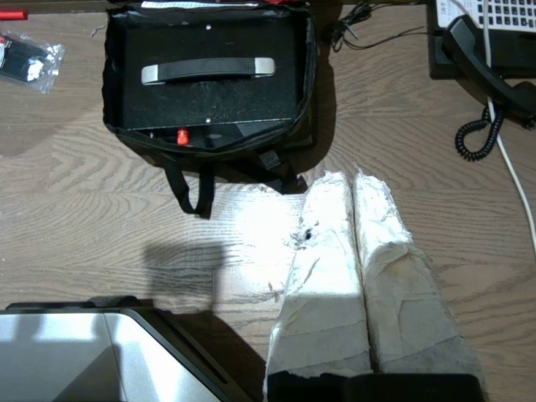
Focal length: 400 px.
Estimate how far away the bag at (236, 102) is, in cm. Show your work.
True span ≈ 30.8 cm
Edge pixels: (104, 102), (313, 102)
Apparent span = 313 - 104 = 209 px
Distance from the camera = focal length × true span / apparent span = 400 × 30.8 / 209 = 58.9 cm
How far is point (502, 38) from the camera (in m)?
0.694
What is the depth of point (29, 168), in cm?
73.1
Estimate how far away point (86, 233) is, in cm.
70.8
